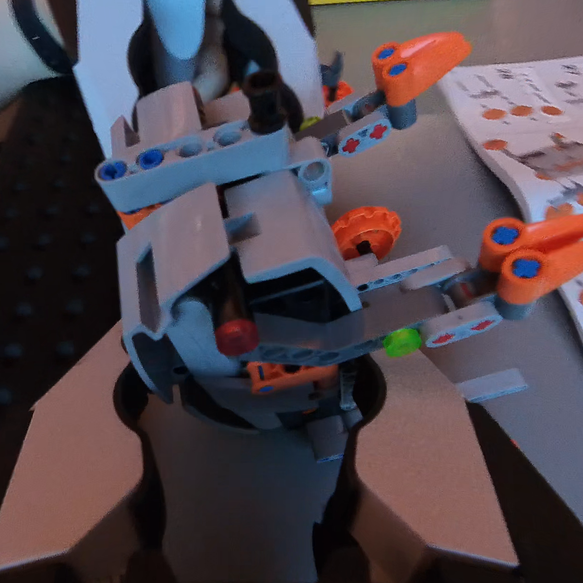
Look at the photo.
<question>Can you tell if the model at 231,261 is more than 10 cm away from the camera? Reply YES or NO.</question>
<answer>NO.</answer>
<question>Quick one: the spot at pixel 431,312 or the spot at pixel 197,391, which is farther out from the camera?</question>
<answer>The spot at pixel 197,391.</answer>
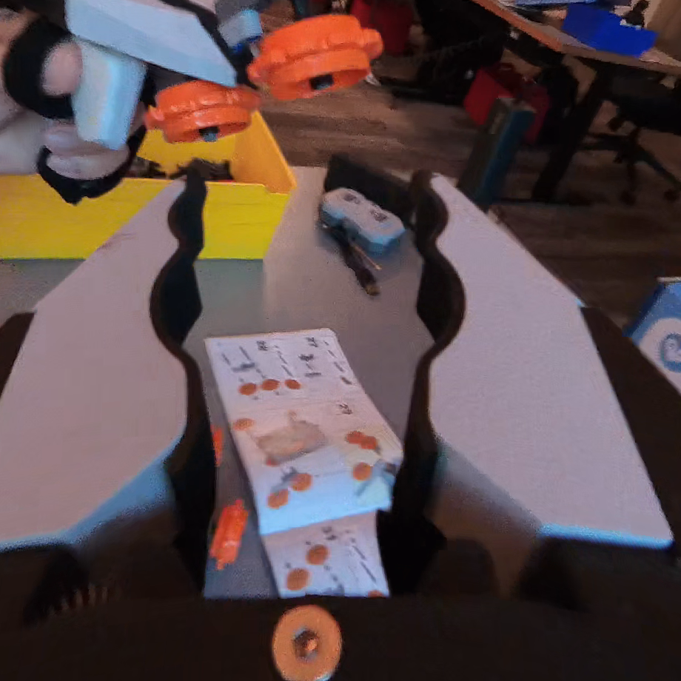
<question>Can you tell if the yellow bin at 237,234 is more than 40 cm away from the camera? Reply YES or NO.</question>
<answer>YES.</answer>
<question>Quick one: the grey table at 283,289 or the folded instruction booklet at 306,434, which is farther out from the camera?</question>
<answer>The grey table.</answer>
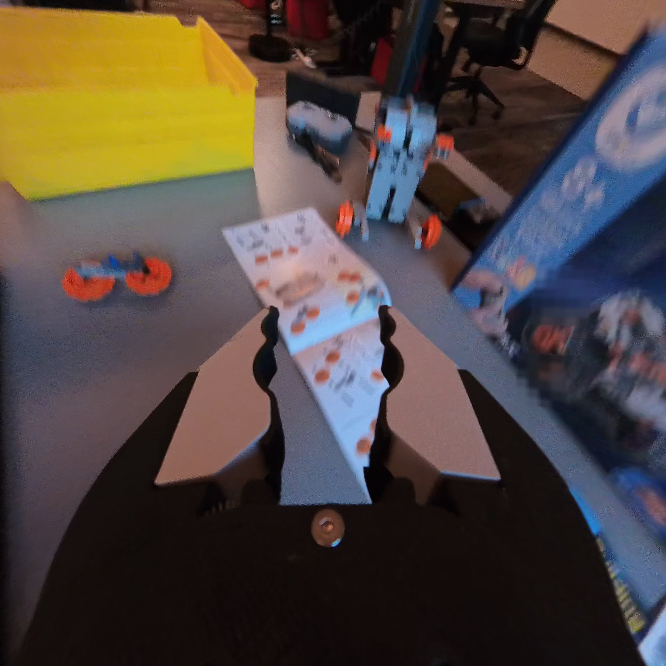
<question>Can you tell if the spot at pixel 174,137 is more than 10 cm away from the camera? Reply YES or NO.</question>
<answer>YES.</answer>
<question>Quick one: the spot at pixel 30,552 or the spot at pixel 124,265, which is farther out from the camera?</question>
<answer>The spot at pixel 124,265.</answer>
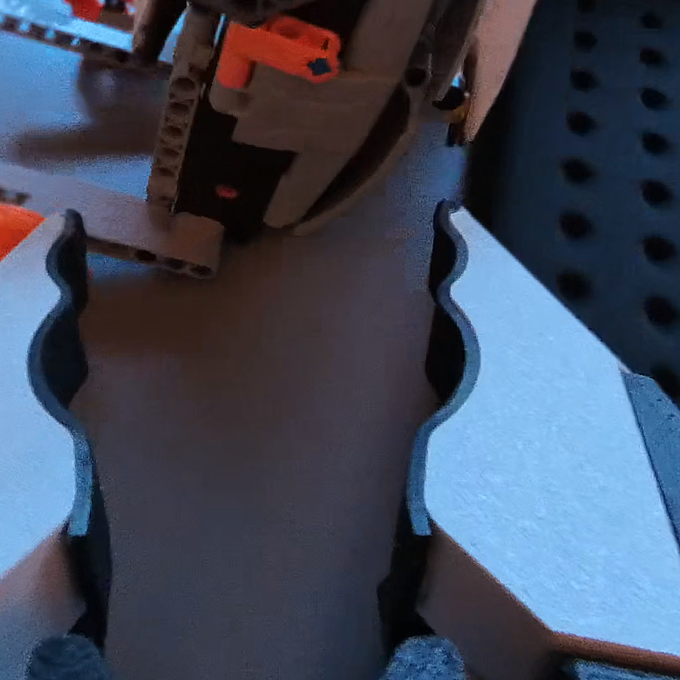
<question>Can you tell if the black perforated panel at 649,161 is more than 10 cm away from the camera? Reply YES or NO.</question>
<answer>YES.</answer>
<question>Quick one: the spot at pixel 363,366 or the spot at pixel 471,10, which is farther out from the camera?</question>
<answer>The spot at pixel 363,366.</answer>
